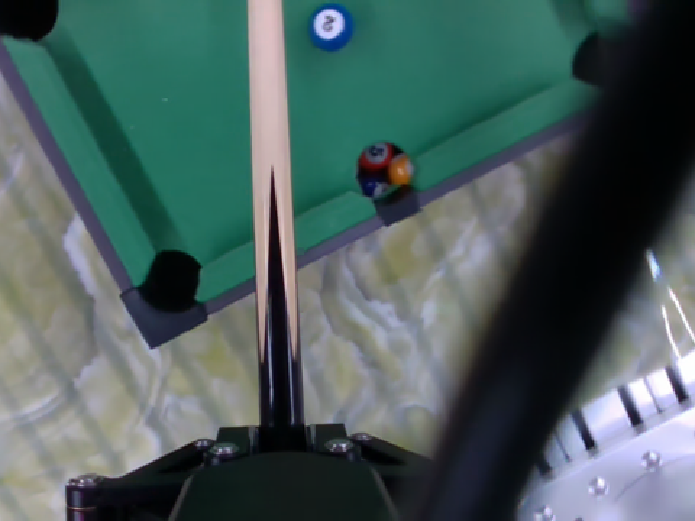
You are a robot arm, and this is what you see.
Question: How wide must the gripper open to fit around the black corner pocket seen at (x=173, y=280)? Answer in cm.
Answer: 3.0cm

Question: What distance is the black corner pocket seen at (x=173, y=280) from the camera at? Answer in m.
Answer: 0.398m

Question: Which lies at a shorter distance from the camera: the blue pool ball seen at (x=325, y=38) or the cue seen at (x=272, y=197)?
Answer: the cue

